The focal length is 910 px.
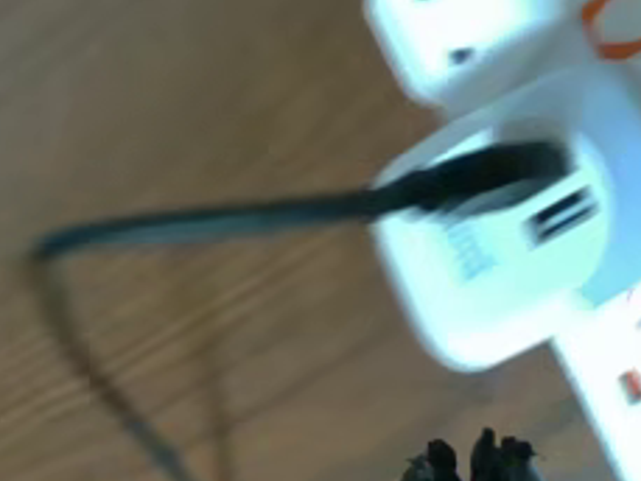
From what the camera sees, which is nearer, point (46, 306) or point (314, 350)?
point (314, 350)

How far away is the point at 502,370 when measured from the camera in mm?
252

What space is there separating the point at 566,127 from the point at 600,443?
10.3 cm

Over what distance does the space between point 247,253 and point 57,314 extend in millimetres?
98

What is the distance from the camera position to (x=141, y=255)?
1.087ft

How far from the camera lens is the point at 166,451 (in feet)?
1.099

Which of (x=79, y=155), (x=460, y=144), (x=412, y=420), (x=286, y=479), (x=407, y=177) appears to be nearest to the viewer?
(x=407, y=177)

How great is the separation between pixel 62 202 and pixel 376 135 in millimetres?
141

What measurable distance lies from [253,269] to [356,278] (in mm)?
41

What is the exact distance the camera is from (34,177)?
0.360 meters

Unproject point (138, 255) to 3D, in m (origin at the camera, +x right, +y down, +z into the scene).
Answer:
(-0.063, 0.005, 0.332)

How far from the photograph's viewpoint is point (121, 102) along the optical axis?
1.079 ft

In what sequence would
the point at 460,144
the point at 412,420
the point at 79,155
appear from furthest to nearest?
the point at 79,155 > the point at 412,420 > the point at 460,144

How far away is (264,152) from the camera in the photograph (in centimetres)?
29.4

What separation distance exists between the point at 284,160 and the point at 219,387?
0.082m

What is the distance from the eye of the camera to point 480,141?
0.600 ft

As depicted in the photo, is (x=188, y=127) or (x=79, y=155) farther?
(x=79, y=155)

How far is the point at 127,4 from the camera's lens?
1.058 feet

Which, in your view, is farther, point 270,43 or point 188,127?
point 188,127

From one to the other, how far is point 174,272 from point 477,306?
156 mm

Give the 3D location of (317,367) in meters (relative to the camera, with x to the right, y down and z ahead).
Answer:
(0.000, 0.040, 0.291)

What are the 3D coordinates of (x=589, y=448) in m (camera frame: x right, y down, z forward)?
(0.072, 0.056, 0.239)

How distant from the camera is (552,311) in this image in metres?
0.181
